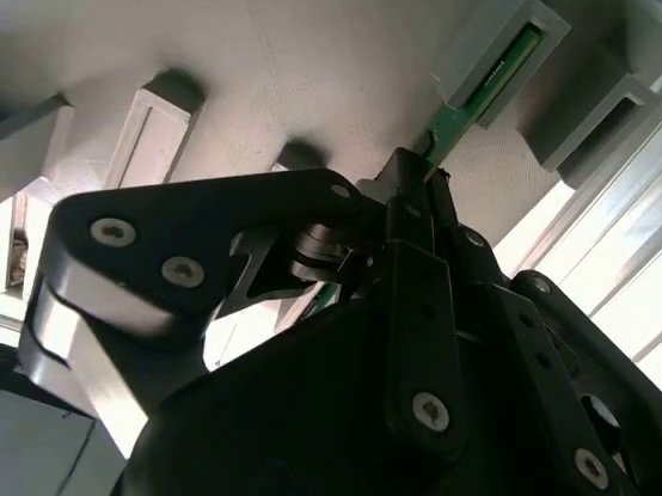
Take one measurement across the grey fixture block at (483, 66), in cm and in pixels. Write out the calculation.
True size ≈ 3.5 cm
Endpoints: (452, 106), (537, 0)
Size in the image = sqrt((537 - 452)^2 + (106 - 0)^2) = 136 px
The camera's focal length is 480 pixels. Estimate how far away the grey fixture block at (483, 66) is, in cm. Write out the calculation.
Depth = focal length * true size / size in the image = 480 * 3.5 / 136 = 12.4 cm
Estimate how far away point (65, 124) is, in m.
0.16
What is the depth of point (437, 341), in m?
0.08
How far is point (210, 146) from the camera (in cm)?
16.6
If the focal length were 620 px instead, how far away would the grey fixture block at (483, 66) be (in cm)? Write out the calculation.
Depth = focal length * true size / size in the image = 620 * 3.5 / 136 = 16.0 cm
